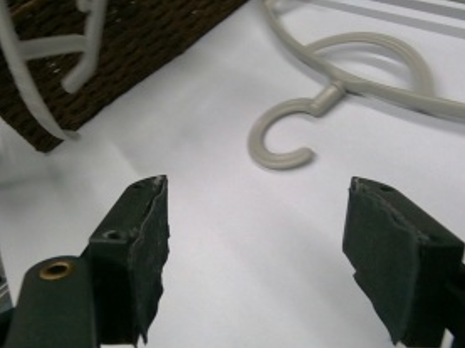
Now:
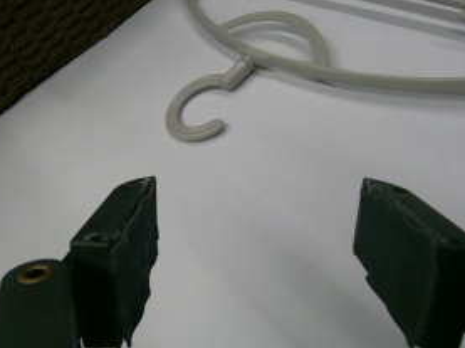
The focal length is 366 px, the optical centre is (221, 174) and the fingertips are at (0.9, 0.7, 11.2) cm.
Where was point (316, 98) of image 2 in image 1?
[415, 130]
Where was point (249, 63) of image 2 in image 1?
[340, 88]
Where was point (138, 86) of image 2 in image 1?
[218, 106]
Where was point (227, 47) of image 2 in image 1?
[314, 70]
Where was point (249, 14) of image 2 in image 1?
[338, 35]
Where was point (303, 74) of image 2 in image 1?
[399, 103]
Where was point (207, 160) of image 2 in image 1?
[294, 191]
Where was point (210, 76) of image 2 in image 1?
[297, 100]
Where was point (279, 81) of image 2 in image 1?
[373, 109]
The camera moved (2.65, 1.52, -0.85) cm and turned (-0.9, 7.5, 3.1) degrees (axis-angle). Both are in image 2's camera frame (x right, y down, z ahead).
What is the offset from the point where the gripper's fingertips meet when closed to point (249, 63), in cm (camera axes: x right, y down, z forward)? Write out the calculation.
Same point in image 1: (340, 88)
Lens distortion: small
Without the rotation = (340, 88) rotated by (0.9, -7.5, -3.1) degrees = (285, 80)
Parallax in x = 285 - 249 = 36 px
Pixels from centre = 285 - 221 = 64 px
Depth = (focal length * move right - pixels from centre * move ahead) / parallax = (366 * 2.65 - 64 * (-0.85)) / 36 = (969.9 - (-54.4)) / 36 = 1024.3 / 36 = 28.5 cm
Right of the camera = (x - centre x) * depth / focal length = (249 - 221) * 28.5 / 366 = 2.2 cm
Down from the camera = (y - centre y) * depth / focal length = (63 - 174) * 28.5 / 366 = -8.6 cm
From the fingertips = (right, down, depth) - fingertips = (2.2, -8.6, 28.5) - (0.9, 0.7, 11.2) = (1.3, -9.3, 17.3) cm
Would the fingertips close on that exact spot? no
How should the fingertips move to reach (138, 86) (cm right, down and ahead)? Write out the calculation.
Same point in image 1: (218, 106)
Lens distortion: small
Without the rotation = (218, 106) rotated by (0.9, -7.5, -3.1) degrees = (166, 101)
Parallax in x = 166 - 138 = 28 px
Pixels from centre = 166 - 221 = -55 px
Depth = (focal length * move right - pixels from centre * move ahead) / parallax = (366 * 2.65 - (-55) * (-0.85)) / 28 = (969.9 - 46.75) / 28 = 923.15 / 28 = 33.0 cm
Right of the camera = (x - centre x) * depth / focal length = (138 - 221) * 33.0 / 366 = -7.5 cm
Down from the camera = (y - centre y) * depth / focal length = (86 - 174) * 33.0 / 366 = -7.9 cm
From the fingertips = (right, down, depth) - fingertips = (-7.5, -7.9, 33.0) - (0.9, 0.7, 11.2) = (-8.4, -8.6, 21.8) cm
Would the fingertips close on that exact spot? no
